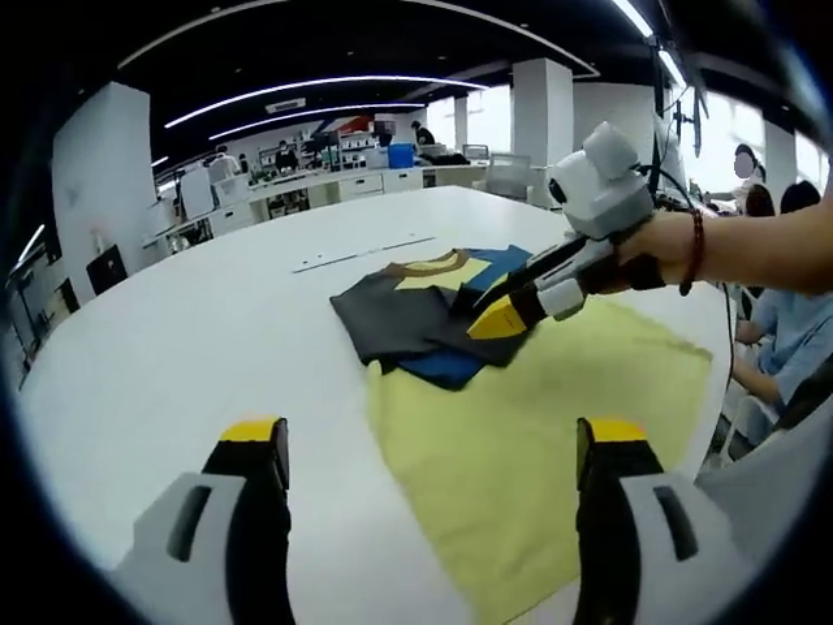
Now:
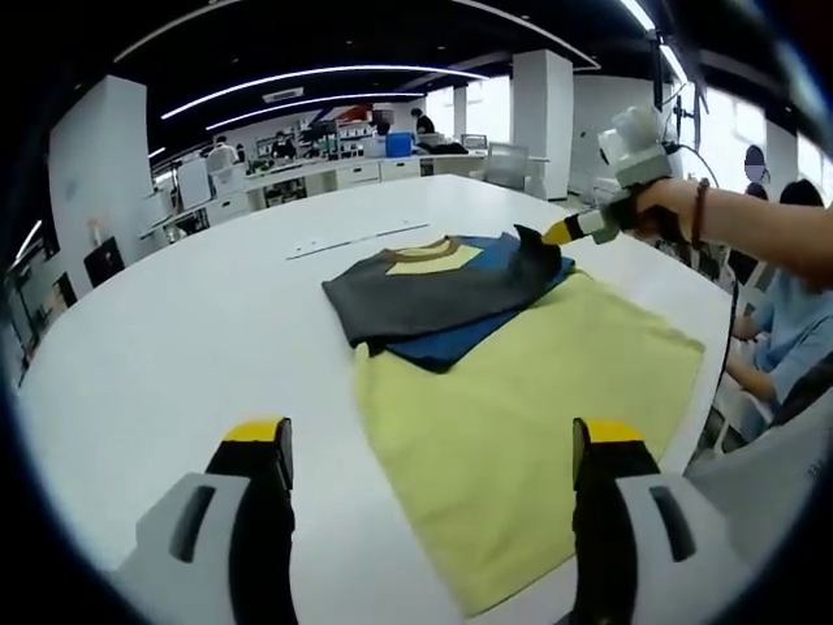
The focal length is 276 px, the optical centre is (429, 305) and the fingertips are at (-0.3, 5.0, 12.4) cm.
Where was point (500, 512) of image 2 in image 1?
[517, 528]
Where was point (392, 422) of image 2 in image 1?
[407, 441]
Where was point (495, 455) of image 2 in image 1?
[511, 473]
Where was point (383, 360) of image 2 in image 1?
[396, 377]
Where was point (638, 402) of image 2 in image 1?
[649, 413]
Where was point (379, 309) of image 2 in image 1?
[390, 325]
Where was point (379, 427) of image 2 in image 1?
[394, 446]
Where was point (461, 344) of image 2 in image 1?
[474, 361]
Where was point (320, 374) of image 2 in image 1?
[332, 392]
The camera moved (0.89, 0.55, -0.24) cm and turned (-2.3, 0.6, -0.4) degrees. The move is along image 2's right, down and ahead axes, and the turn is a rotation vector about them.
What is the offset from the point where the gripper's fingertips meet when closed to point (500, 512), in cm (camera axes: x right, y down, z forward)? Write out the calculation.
In image 1: (517, 528)
Lens distortion: too large to triangulate
Depth by eye ≈ 13.0 cm
Right of the camera ≈ 4.4 cm
Down from the camera ≈ 12.8 cm
Offset = (right, down, depth) - fingertips = (4.4, 12.8, 13.0) - (-0.3, 5.0, 12.4) = (4.7, 7.8, 0.6) cm
Would closing now pinch that exact spot? no
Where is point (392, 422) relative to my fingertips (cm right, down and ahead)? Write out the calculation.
In image 1: (407, 441)
Lens distortion: small
With the camera's turn undone = (407, 441) rotated by (2.3, -0.6, 0.4) degrees = (404, 427)
Parallax in x = 404 - 392 = 12 px
Pixels from centre = 404 - 429 = -25 px
Depth = (focal length * move right - pixels from centre * move ahead) / parallax = (276 * 0.89 - (-25) * (-0.24)) / 12 = (245.64 - 6) / 12 = 239.64 / 12 = 20.0 cm
Right of the camera ≈ -2.9 cm
Down from the camera ≈ 9.1 cm
Offset = (right, down, depth) - fingertips = (-2.9, 9.1, 20.0) - (-0.3, 5.0, 12.4) = (-2.6, 4.1, 7.6) cm
Would closing now pinch that exact spot? no
